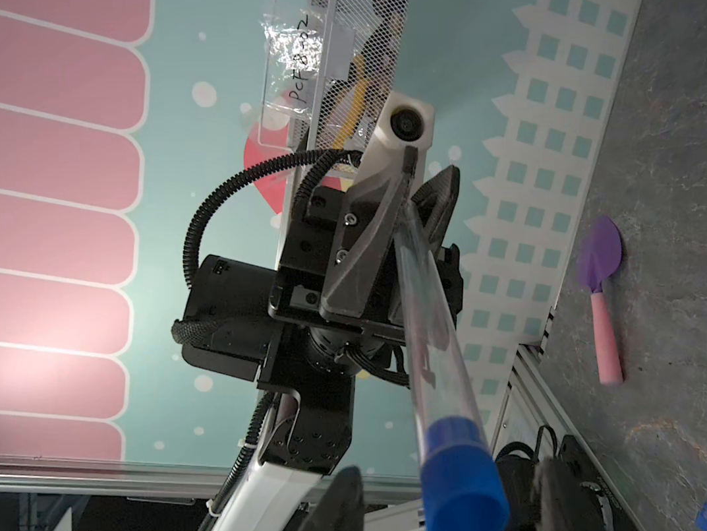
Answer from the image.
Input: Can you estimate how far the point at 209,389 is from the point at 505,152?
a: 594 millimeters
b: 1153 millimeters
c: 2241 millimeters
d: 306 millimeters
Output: a
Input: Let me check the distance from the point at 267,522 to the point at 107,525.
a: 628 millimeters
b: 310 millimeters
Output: a
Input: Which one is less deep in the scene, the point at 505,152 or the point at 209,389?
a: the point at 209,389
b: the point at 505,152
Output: b
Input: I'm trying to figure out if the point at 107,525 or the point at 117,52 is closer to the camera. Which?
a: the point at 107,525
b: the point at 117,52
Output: b
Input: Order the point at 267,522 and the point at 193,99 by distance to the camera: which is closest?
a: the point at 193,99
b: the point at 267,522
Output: b
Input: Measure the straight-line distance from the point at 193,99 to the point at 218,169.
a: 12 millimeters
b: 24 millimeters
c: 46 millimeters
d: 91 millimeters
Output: d
